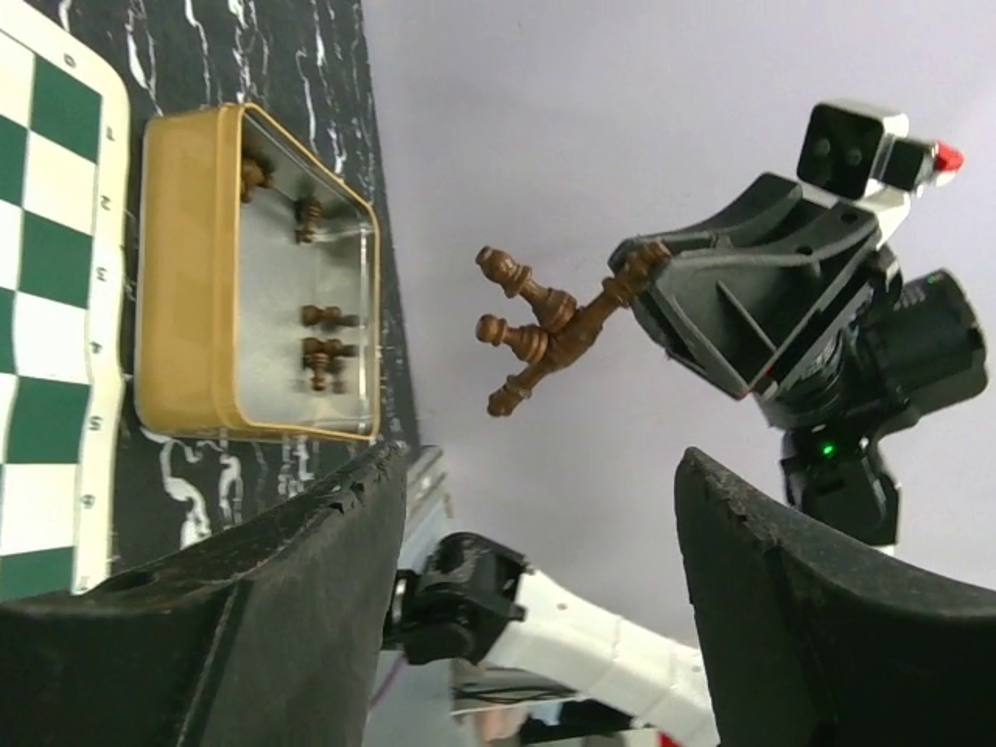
[INFO] end effector approach offset of the board @ (x=17, y=101): 8 inches
[INFO] required lateral move for the board @ (x=17, y=101): Left
[INFO] fingertip distance (the tan tray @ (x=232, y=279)): 10 inches
